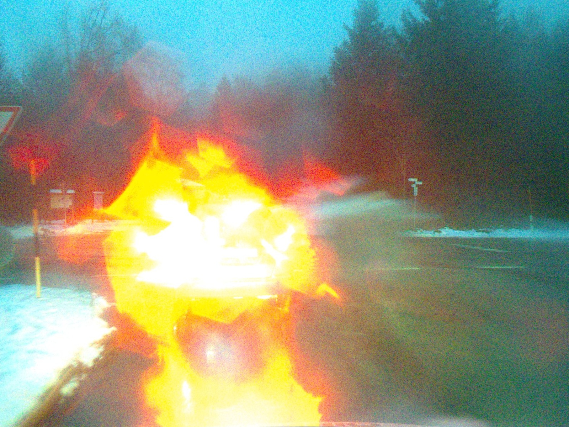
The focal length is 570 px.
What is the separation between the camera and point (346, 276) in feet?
39.4

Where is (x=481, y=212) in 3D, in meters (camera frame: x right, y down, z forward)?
(12.42, -0.08, 35.82)

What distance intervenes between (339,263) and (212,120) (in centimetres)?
3814

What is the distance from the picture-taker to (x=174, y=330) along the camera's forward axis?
23.7ft

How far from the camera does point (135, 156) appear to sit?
167 feet

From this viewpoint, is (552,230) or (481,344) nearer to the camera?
(481,344)

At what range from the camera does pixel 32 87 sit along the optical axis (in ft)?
29.8

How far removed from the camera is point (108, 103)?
44.3 metres

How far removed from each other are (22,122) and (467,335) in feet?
23.8

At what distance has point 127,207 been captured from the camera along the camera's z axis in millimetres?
52539

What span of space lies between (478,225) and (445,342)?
93.3 feet

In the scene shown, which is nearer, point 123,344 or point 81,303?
point 123,344

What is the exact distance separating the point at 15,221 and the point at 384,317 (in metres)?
34.8

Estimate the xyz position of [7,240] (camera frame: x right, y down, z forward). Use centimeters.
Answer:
(-1160, 109, 2451)

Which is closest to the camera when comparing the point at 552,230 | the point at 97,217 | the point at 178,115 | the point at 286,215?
the point at 286,215

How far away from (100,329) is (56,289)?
9.99ft

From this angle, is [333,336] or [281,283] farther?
[281,283]

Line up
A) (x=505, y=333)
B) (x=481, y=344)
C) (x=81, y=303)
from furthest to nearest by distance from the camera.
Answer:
(x=81, y=303), (x=505, y=333), (x=481, y=344)

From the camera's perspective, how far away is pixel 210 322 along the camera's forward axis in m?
7.55

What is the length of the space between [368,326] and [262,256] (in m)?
1.67

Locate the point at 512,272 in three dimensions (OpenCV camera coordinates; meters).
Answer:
(5.16, 1.27, 12.80)

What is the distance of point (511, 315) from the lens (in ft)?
26.7

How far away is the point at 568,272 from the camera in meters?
12.8
